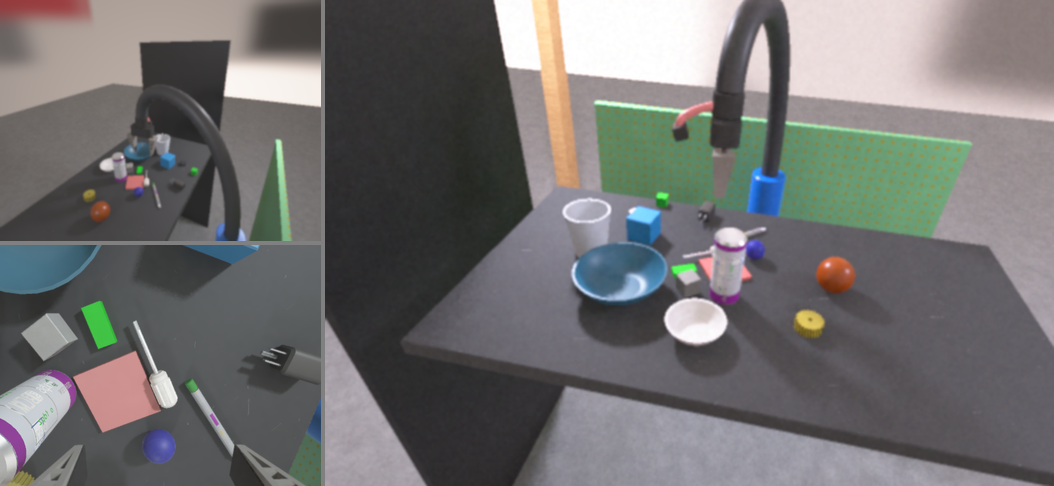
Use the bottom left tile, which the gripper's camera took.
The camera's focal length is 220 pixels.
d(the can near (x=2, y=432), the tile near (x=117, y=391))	13cm
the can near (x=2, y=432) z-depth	13cm
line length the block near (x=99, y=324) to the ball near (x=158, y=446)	15cm
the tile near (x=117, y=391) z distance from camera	25cm
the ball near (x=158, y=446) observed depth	24cm
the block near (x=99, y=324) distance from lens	23cm
